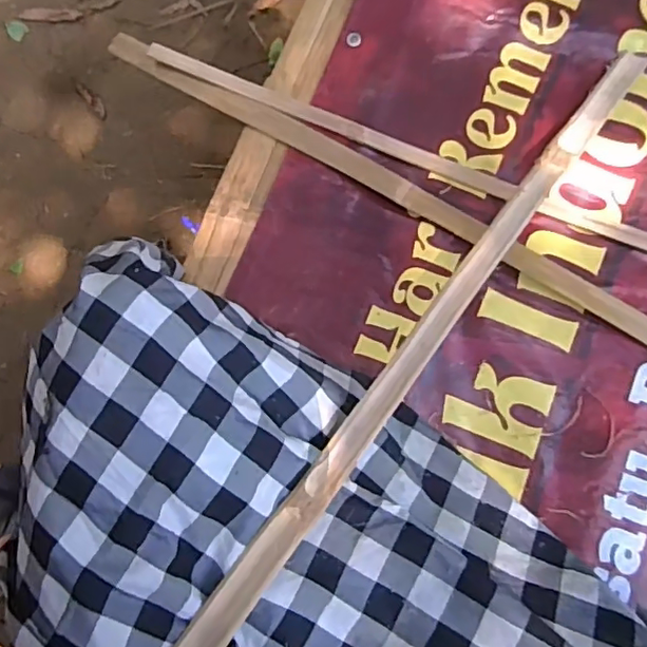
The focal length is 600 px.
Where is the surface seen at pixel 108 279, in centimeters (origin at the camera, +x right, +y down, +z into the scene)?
(-18.5, -3.8, 49.8)

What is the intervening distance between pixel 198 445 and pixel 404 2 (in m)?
0.606

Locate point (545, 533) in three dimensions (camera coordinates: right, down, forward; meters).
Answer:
(0.211, 0.203, 0.601)

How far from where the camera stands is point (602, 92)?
72.7 centimetres

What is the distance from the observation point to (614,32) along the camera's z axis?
766mm

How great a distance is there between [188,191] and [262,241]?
0.534 meters

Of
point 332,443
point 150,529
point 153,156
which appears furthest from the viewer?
point 153,156

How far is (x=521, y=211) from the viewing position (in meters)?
0.651

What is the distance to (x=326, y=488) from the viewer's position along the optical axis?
528mm

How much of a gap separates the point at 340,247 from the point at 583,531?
0.390 m

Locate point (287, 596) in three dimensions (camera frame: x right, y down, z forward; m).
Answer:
(-0.032, 0.232, 0.505)

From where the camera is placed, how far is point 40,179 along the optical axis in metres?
1.174

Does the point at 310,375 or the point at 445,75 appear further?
the point at 445,75

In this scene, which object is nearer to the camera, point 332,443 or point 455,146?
point 332,443

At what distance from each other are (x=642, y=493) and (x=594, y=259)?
10.09 inches

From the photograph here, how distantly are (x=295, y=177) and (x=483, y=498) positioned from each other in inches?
16.25

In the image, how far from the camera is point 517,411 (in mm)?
667

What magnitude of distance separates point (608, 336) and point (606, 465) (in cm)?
13.9

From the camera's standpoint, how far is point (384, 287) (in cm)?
69.9

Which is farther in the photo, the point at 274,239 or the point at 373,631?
the point at 274,239

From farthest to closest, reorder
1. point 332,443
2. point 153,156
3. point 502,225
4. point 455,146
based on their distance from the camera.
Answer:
point 153,156 > point 455,146 > point 502,225 > point 332,443

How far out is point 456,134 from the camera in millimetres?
742

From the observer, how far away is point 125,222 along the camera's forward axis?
116.2 cm
